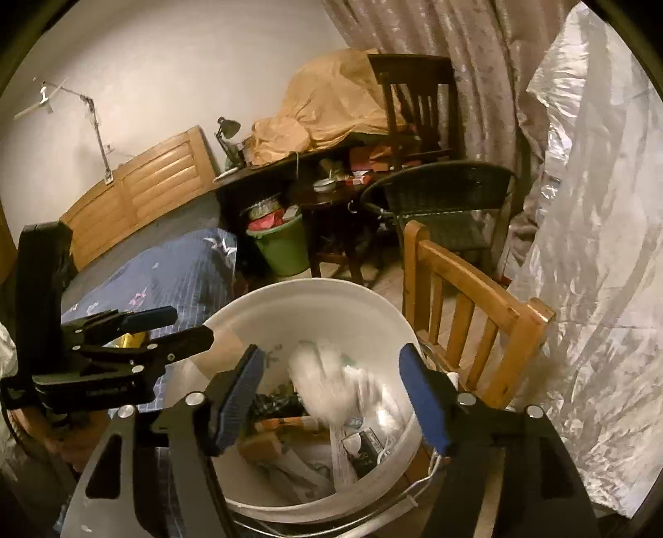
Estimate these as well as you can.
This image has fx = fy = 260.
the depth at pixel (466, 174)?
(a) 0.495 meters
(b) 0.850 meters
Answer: a
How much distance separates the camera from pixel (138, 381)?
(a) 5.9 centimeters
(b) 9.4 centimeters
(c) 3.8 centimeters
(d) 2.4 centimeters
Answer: b
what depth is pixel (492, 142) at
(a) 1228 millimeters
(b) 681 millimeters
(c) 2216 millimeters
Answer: b
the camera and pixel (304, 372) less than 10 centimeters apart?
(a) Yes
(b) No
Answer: b
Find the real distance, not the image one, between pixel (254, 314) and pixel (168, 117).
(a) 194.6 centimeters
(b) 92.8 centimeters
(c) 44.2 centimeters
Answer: a
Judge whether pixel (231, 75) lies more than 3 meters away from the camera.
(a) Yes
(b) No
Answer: b
